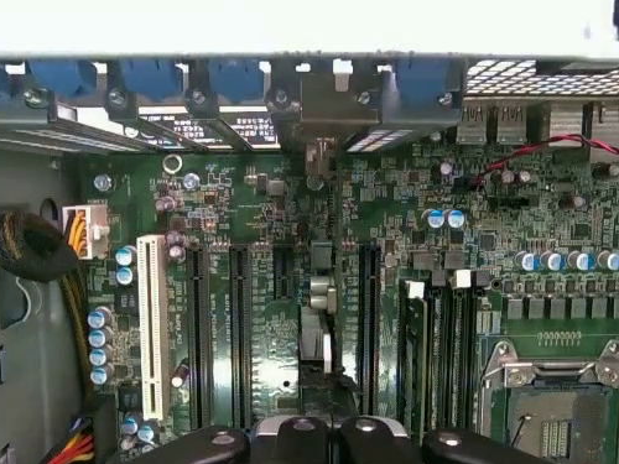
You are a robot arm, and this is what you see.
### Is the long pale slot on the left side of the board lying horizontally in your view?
No, the long pale slot on the left runs vertically in the view.

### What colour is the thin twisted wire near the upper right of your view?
The thin wire near the upper right is red, with a darker strand alongside it.

### Please tell me the depth of the green motherboard near (279, 243) as seen from the camera.
232 millimeters

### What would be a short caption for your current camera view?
Inside an open computer case

### Checking: how far is the spot at pixel (607, 352) from the green motherboard near (279, 243)?
171 millimeters

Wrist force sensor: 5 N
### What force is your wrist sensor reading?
5 N

